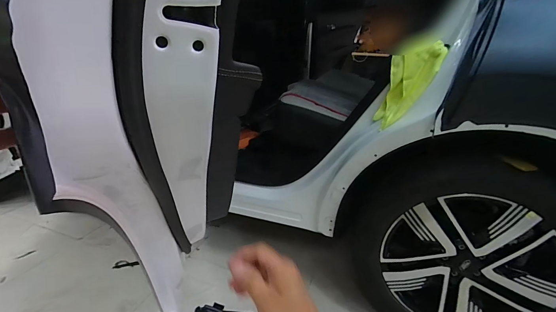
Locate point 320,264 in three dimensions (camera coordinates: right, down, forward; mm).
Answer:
(202, 510, 1434)

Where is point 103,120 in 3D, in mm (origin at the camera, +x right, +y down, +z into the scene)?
(-168, -34, 292)

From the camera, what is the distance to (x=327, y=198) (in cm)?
106.8

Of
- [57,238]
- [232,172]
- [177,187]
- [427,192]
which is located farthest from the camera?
[57,238]

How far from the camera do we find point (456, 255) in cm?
97.7

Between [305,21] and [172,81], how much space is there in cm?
265.3

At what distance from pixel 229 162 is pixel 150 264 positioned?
268 millimetres

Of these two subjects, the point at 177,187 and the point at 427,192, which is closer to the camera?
the point at 177,187

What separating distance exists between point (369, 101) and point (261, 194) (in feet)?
1.835

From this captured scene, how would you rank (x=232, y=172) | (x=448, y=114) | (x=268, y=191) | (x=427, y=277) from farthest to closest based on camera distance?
(x=268, y=191), (x=427, y=277), (x=448, y=114), (x=232, y=172)

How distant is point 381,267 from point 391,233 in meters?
0.143

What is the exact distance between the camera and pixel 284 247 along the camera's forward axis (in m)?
1.522

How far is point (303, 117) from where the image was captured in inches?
50.72

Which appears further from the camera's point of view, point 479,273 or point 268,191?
point 268,191

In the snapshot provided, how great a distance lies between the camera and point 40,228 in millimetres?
1640

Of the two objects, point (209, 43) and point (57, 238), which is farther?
point (57, 238)

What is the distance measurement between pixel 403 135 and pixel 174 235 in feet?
2.204

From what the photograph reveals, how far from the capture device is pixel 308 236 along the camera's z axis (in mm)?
1461

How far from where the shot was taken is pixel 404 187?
3.108 ft

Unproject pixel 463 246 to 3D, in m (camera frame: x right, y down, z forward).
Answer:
(0.588, 0.287, 0.962)

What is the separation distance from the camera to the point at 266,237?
60.83 inches

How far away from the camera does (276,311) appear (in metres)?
0.323

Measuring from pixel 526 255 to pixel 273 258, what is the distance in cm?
93.6
